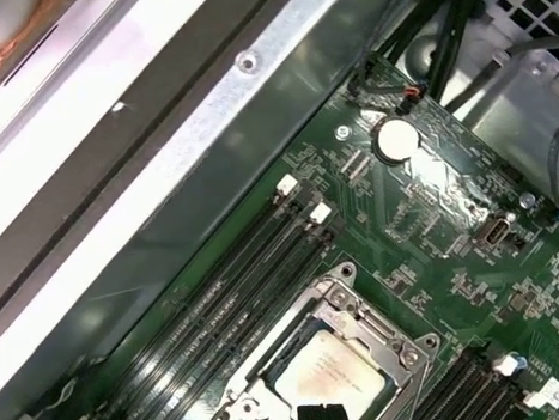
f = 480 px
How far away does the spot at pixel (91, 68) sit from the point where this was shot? 269 mm
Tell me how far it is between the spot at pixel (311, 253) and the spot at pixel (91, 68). 159 mm
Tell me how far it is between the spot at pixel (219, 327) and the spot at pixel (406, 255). 100 mm
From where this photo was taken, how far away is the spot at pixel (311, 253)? 232 mm
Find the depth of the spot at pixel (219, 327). 232 mm
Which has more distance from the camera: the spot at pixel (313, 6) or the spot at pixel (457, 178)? The spot at pixel (457, 178)
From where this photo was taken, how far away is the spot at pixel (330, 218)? 236 mm
